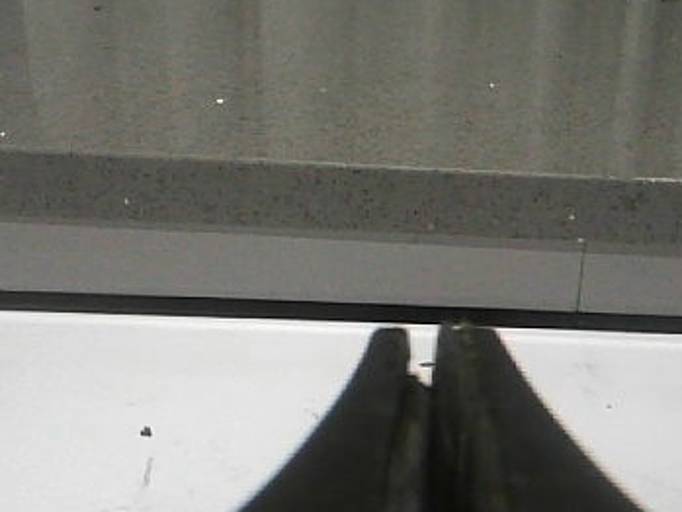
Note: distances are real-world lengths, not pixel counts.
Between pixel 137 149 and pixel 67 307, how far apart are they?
0.341 ft

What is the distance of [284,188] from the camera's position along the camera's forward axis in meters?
0.531

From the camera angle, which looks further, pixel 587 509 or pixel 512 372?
pixel 512 372

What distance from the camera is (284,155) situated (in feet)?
1.746

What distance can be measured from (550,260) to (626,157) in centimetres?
7.7

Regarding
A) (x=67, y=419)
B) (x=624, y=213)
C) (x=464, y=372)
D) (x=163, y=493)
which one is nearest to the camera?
(x=464, y=372)

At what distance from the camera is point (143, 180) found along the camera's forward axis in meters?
0.536

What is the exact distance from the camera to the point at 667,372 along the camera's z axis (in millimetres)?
514

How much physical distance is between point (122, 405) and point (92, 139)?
0.155 metres

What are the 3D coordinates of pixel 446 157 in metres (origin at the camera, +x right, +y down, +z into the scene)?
(0.060, -0.056, 0.539)

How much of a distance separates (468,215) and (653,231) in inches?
4.13

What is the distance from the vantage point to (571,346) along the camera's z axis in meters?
0.537

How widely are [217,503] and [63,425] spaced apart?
3.76 inches

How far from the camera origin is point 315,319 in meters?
0.566

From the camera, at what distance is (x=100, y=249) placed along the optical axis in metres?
0.560

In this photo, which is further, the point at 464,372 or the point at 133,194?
the point at 133,194

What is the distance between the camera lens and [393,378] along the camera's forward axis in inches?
4.17

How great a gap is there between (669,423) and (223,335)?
0.241 m

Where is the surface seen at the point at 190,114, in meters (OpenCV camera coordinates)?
(-0.092, -0.088, 0.600)

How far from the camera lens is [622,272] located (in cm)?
54.2

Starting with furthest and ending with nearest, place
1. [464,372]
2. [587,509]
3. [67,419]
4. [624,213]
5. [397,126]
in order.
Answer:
[397,126]
[624,213]
[67,419]
[464,372]
[587,509]

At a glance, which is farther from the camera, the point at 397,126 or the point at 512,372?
the point at 397,126

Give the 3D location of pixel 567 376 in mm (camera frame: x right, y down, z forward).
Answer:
(121, 64, 509)
